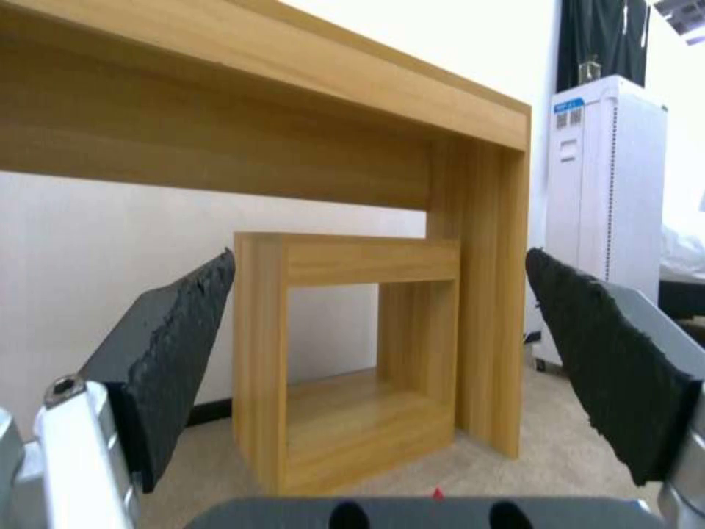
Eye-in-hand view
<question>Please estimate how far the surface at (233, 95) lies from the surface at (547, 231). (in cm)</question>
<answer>148.7 cm</answer>
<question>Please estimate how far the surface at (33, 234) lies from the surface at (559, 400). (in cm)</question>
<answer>180.9 cm</answer>
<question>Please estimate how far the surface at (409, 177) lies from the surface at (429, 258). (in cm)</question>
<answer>31.0 cm</answer>
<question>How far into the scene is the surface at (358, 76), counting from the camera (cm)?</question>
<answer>67.2 cm</answer>
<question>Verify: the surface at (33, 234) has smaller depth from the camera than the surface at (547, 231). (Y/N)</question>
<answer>Y</answer>
